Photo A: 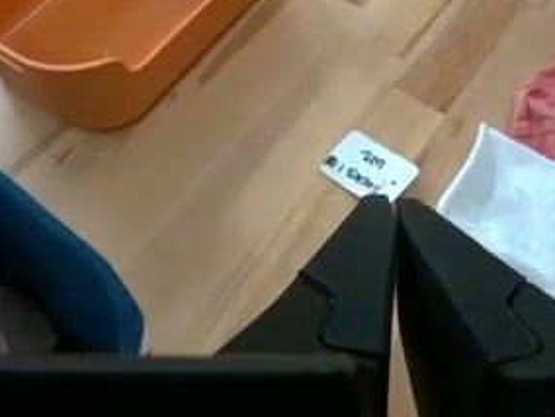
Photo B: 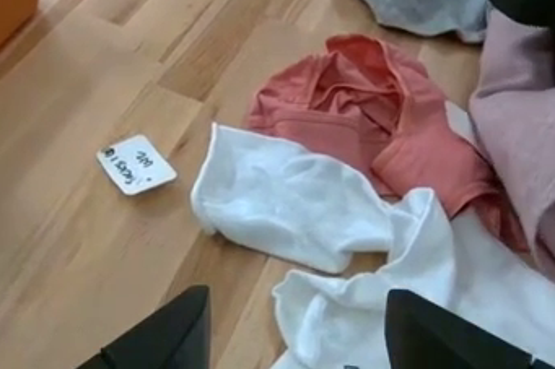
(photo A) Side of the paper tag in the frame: right.
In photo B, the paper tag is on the left.
